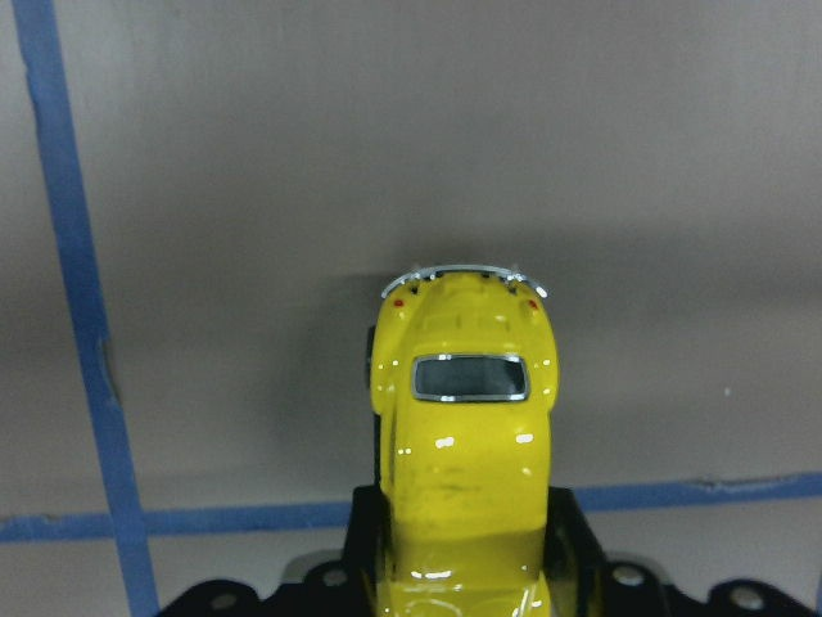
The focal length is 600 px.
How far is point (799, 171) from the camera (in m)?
0.17
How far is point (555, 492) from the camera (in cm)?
14.5
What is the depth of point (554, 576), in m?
0.13
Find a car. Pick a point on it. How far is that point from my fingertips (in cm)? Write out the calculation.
Where the fingertips would meet: at (460, 524), depth: about 16.0 cm
Car: at (468, 411), depth: about 13.1 cm
Ahead = object depth - fingertip depth = 13.1 - 16.0 = -2.9 cm
Right of the fingertips: about -0.1 cm
Down from the fingertips: about -3.5 cm
Total distance = sqrt(ahead^2 + right^2 + down^2) = sqrt((-2.9)^2 + (-0.1)^2 + (-3.5)^2) = 4.5 cm
